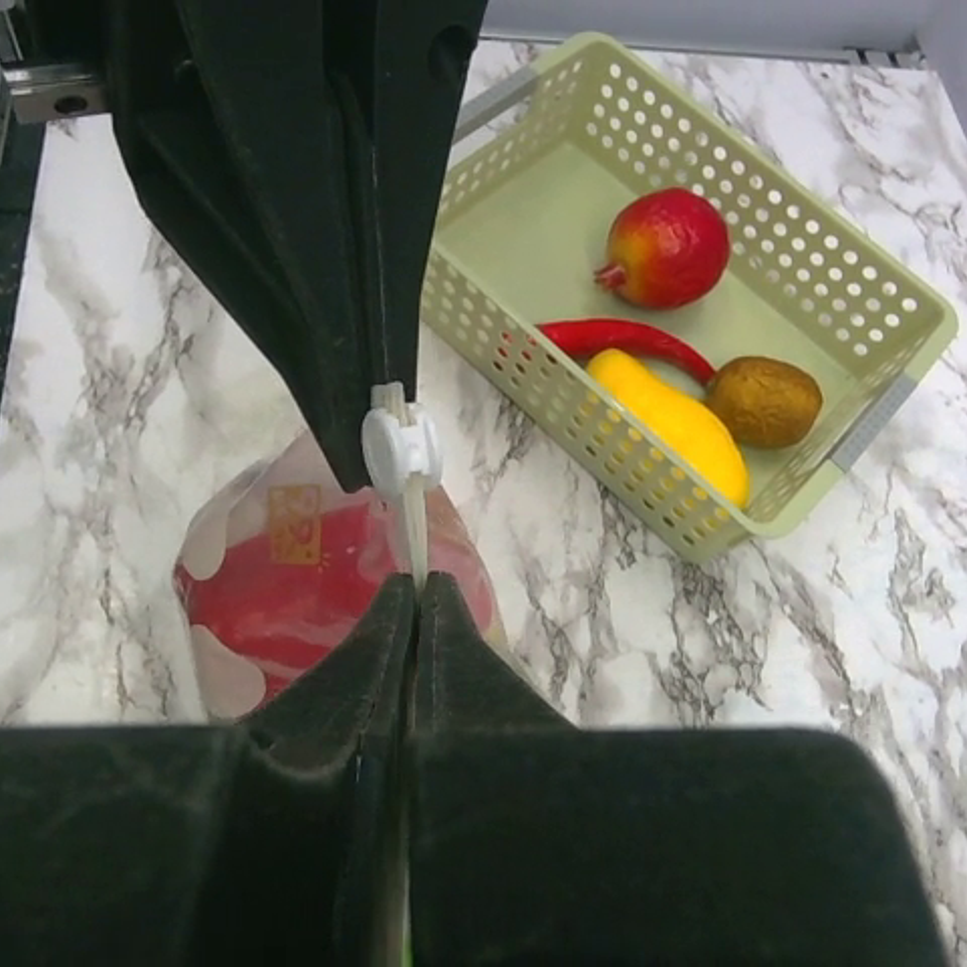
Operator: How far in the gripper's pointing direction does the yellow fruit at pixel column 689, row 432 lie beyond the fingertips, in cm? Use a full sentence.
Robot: Looking down the gripper's axis, the fingertips are behind the yellow fruit at pixel column 689, row 432 by 21.6 centimeters.
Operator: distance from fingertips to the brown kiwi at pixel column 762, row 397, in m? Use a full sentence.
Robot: Measured from the fingertips, the brown kiwi at pixel column 762, row 397 is 0.368 meters away.
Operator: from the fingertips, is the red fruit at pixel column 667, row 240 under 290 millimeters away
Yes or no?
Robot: no
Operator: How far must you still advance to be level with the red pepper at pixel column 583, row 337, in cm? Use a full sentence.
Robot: To be level with the red pepper at pixel column 583, row 337, the gripper must still advance 29.5 centimeters.
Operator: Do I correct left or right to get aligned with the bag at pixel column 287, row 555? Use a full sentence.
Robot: To grasp the bag at pixel column 287, row 555, the jaws have to slide left.
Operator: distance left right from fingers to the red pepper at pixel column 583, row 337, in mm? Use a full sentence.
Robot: With respect to the gripper tips, the lateral displacement of the red pepper at pixel column 583, row 337 is 84 millimeters right.
